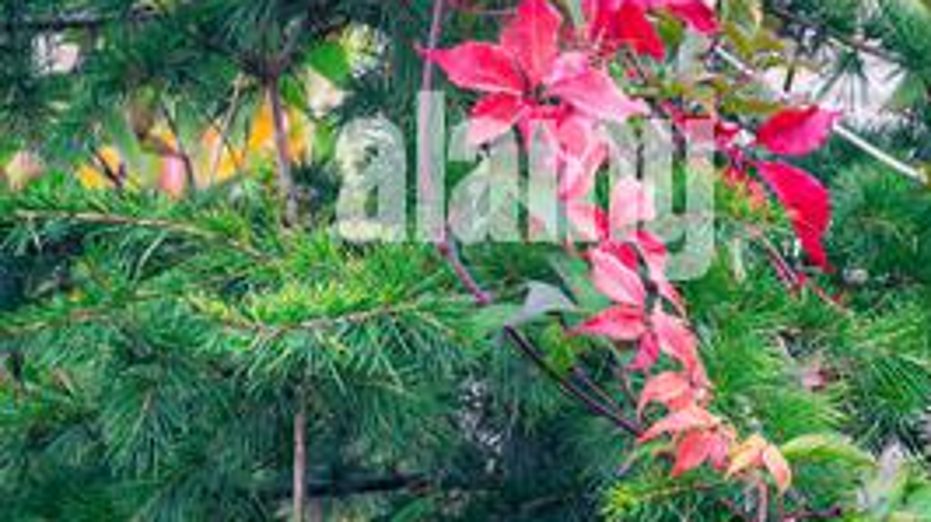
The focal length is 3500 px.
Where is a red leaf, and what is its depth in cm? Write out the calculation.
Position in the image: (799, 204)
Endpoints: (771, 159), (824, 264)
Apparent size = sqrt((824 - 771)**2 + (264 - 159)**2) = 118 px
Physical size ~ 5.6 cm
Depth = focal length * physical size / apparent size = 3500 * 5.6 / 118 = 166.1 cm
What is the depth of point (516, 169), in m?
1.647
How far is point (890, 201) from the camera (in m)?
1.837
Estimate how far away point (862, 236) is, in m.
1.838
